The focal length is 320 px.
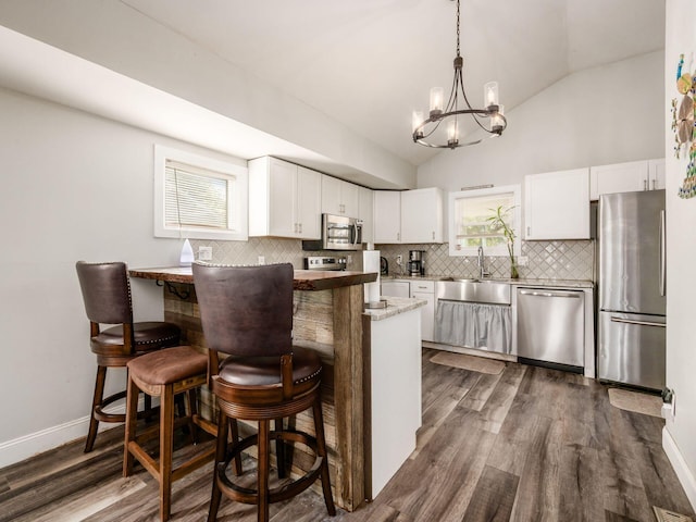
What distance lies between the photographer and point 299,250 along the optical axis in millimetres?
4082

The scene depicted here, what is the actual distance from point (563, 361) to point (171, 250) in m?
3.98

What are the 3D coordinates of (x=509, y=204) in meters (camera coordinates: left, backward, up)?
(-2.17, -4.35, 0.75)

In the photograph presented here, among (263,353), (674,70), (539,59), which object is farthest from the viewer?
(539,59)

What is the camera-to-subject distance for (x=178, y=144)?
2.83 m

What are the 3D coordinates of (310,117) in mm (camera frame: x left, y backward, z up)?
(370, -3193, 1410)

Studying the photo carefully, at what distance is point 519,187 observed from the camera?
4.22 m

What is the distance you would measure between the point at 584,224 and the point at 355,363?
335 centimetres

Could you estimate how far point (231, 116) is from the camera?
7.95 ft

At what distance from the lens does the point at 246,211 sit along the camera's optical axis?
11.1ft

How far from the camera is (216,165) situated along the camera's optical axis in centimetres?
313

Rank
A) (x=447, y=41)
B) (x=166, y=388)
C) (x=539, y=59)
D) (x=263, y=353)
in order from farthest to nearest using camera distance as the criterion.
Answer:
1. (x=539, y=59)
2. (x=447, y=41)
3. (x=166, y=388)
4. (x=263, y=353)

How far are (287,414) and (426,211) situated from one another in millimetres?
3950

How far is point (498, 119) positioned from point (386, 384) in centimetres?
180

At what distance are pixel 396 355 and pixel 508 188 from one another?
136 inches

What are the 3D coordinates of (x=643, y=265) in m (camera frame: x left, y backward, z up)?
(-2.58, -2.83, -0.04)

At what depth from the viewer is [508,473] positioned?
1802 millimetres

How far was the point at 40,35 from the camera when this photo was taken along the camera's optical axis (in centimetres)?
157

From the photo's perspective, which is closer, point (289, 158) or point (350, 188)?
point (289, 158)

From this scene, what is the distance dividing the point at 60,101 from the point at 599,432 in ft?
13.9

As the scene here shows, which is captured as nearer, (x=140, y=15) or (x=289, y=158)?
(x=140, y=15)

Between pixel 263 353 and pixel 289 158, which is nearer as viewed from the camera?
pixel 263 353

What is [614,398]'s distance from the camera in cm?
277
